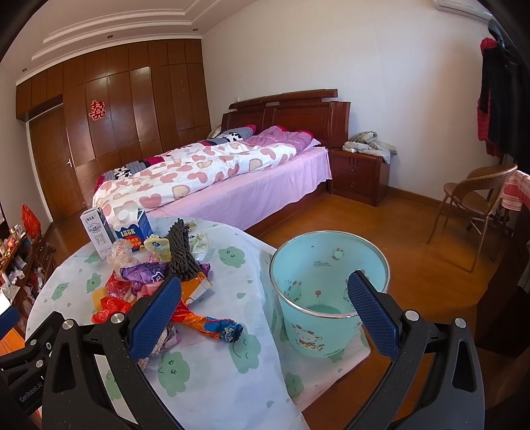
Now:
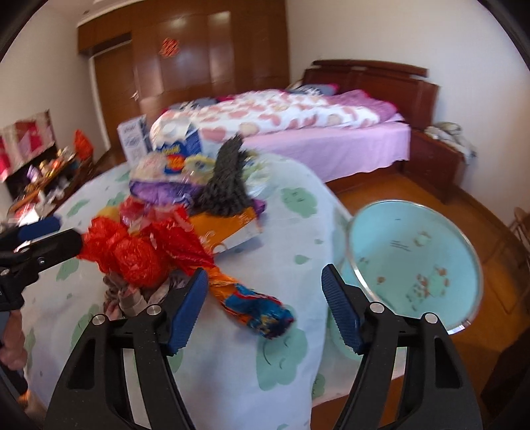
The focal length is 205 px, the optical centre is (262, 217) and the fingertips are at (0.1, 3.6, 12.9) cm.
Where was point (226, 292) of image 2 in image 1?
[202, 323]
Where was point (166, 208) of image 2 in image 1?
[150, 284]
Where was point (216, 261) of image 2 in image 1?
[189, 308]
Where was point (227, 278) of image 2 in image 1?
[199, 316]
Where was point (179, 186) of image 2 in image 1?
[151, 265]
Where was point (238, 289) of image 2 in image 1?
[207, 319]
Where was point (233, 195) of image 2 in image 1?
[188, 266]
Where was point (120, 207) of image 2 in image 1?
[108, 287]
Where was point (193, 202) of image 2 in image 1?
[164, 275]
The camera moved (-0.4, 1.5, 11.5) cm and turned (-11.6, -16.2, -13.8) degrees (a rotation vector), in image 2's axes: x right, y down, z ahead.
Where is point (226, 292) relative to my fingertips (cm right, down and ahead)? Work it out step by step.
In image 1: (202, 323)
Lens distortion: too large to triangulate
Estimated depth ~ 13.7 cm
Right of the camera ~ -2.6 cm
Down from the camera ~ 5.4 cm
From the fingertips = (right, down, depth) - fingertips = (-2.6, 5.4, 13.7) - (0.1, 3.6, 12.9) = (-2.7, 1.8, 0.8) cm
Between the fingers? no
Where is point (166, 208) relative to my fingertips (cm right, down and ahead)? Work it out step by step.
In image 1: (150, 284)
Lens distortion: too large to triangulate
Estimated depth ~ 14.3 cm
Right of the camera ~ -7.3 cm
Down from the camera ~ -0.6 cm
From the fingertips = (right, down, depth) - fingertips = (-7.3, -0.6, 14.3) - (0.1, 3.6, 12.9) = (-7.4, -4.2, 1.4) cm
Between the fingers? no
